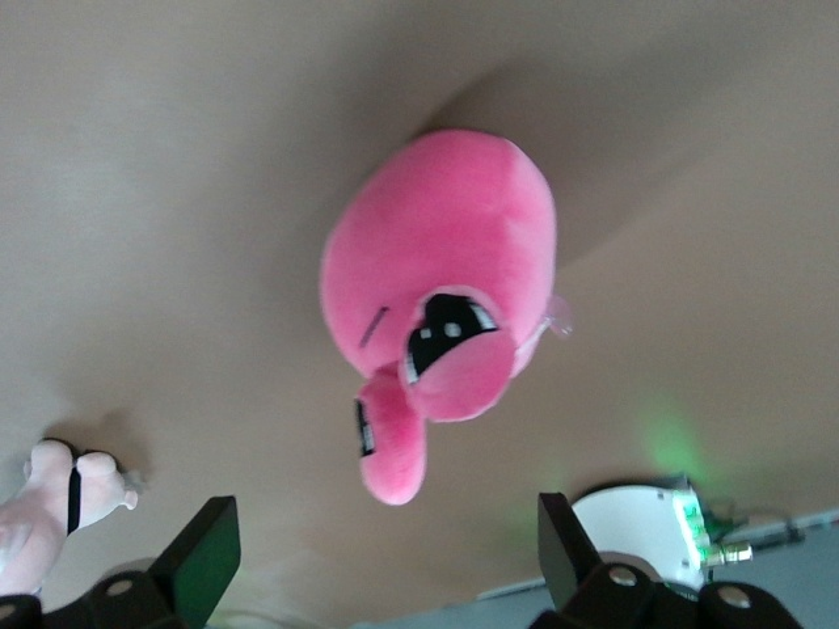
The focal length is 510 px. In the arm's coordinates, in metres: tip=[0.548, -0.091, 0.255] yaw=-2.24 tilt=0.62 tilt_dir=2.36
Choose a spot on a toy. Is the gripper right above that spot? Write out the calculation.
Toy: pixel (441, 287)
Spot straight below the gripper: (417, 273)
Gap right in the picture ≈ 0.012 m
Gap up in the picture ≈ 0.002 m
Picture right, in the arm's axes = (cos(yaw), sin(yaw)) = (cos(-2.24), sin(-2.24)) = (-0.620, -0.784)
Picture up, in the arm's axes = (-sin(yaw), cos(yaw)) = (0.784, -0.620)
Move = gap right · picture right + gap up · picture up = 0.012 · (-0.620, -0.784) + 0.002 · (0.784, -0.620) = (-0.006, -0.011) m
Goal = tip + move = (0.548, -0.091) + (-0.006, -0.011) = (0.542, -0.102) m
Length of the move = √((-0.006)² + (-0.011)²) = 0.013 m
Lined up (within 0.02 m)? 0.013 < 0.02, so yes
